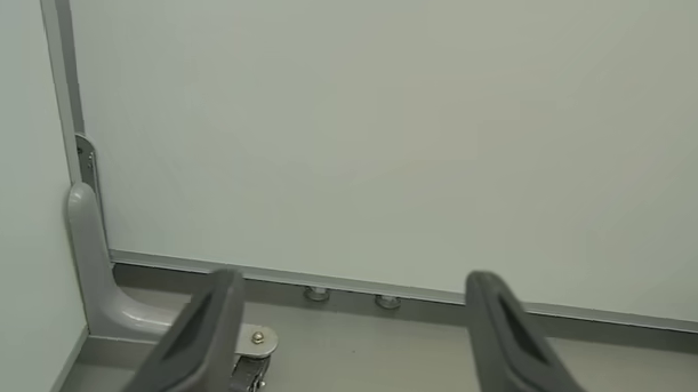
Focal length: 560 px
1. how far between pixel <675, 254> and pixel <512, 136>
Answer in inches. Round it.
Around 12 in.
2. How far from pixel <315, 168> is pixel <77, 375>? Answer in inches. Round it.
Around 15 in.
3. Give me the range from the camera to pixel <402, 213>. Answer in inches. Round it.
Around 27 in.
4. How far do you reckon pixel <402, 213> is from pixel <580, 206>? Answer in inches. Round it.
Around 8 in.
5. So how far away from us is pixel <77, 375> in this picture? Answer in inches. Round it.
Around 25 in.
